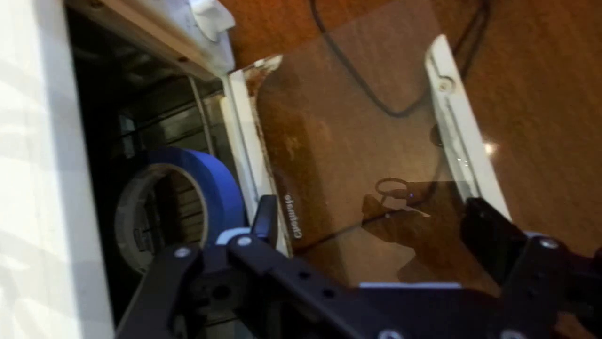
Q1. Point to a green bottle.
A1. Not in the image.

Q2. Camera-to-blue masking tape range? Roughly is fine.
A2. 23 centimeters.

